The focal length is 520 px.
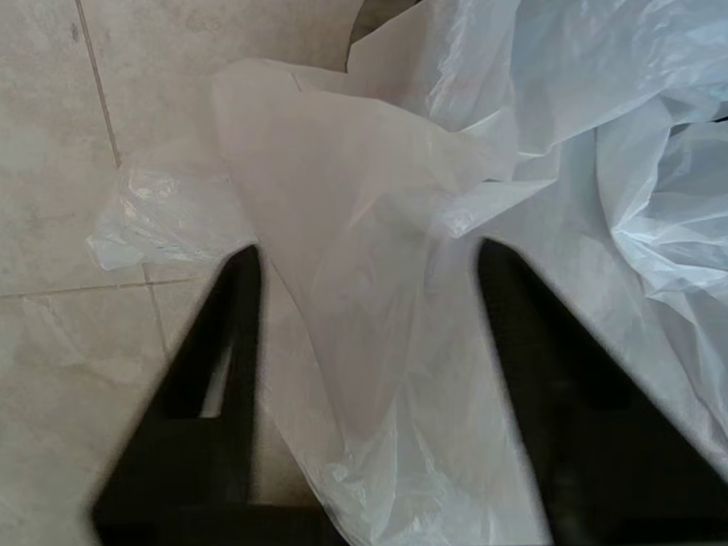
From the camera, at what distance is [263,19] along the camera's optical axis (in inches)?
14.66

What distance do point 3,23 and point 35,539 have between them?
1.799ft

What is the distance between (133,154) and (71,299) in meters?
0.146

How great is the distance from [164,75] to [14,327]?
0.863 ft

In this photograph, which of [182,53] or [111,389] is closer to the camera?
[182,53]

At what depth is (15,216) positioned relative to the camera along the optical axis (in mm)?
397

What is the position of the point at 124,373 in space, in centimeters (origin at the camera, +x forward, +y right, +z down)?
(48.0, -22.9, 9.6)

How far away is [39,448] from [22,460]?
0.027 m

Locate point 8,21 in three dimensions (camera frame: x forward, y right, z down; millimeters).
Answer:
(339, -241, -171)

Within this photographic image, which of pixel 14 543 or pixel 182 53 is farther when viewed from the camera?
pixel 14 543

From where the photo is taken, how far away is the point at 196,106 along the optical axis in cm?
38.5

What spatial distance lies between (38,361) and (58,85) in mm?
252

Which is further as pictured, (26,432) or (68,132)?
(26,432)

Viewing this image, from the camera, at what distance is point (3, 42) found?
34.4 cm

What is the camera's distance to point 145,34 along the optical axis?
1.172 feet

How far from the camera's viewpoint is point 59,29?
346 mm

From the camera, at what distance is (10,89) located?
357 millimetres

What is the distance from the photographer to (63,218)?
1.329 feet

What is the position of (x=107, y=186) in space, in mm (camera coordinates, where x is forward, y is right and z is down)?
(399, -203, -68)

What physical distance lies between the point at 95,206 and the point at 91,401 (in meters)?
0.204

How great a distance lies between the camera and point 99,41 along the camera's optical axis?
1.161ft
